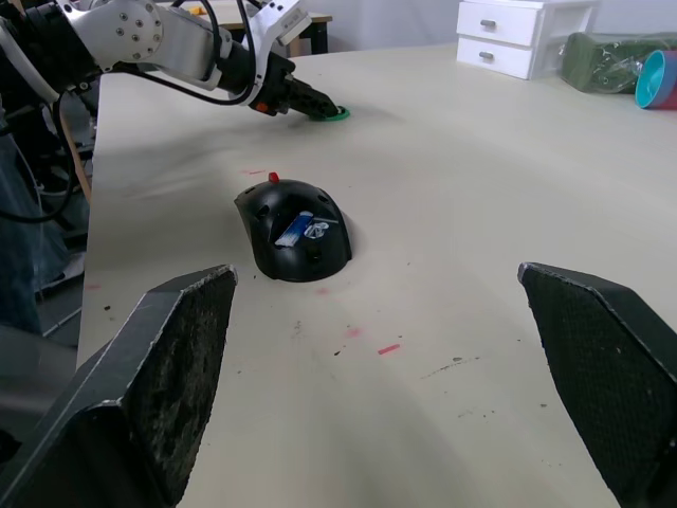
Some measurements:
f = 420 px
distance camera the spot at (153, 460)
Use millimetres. 60
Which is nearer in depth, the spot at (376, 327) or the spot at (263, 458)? spot at (263, 458)
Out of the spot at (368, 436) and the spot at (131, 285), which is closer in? spot at (368, 436)
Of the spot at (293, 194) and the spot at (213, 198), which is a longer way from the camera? spot at (213, 198)
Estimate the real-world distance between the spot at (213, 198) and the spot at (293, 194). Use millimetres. 98
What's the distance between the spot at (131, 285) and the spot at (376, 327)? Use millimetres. 144
